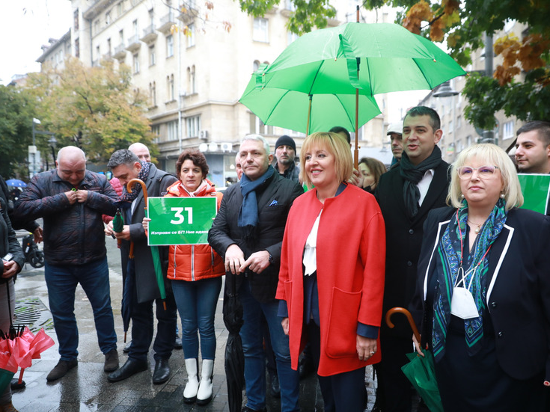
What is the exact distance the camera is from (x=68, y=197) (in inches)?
160

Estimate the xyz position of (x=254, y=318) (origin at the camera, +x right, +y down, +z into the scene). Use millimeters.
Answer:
(-161, 883, 3324)

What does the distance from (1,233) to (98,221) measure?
930 millimetres

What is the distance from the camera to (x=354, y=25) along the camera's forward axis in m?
2.68

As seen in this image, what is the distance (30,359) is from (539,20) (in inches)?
220

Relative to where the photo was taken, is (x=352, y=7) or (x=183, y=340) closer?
(x=183, y=340)

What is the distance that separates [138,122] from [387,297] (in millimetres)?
35126

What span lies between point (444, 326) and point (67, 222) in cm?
353

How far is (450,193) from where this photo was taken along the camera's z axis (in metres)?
2.37

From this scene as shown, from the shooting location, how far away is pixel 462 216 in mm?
2218

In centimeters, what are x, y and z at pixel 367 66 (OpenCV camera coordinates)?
(79, -120, 361)

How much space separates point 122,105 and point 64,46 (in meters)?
26.3

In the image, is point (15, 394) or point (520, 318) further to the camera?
point (15, 394)

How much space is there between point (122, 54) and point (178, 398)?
4516cm

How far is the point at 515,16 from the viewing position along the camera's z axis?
4454mm

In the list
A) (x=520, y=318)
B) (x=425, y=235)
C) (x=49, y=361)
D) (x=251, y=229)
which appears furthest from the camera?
(x=49, y=361)

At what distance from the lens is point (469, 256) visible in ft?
6.90

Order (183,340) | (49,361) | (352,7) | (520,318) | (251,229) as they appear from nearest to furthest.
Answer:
1. (520,318)
2. (251,229)
3. (183,340)
4. (49,361)
5. (352,7)

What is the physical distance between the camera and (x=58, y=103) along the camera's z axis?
33515mm

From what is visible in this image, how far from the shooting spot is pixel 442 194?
112 inches

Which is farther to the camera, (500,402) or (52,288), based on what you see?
(52,288)

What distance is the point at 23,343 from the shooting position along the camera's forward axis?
316cm

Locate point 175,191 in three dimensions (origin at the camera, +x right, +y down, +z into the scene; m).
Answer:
(-0.87, -0.13, 3.79)
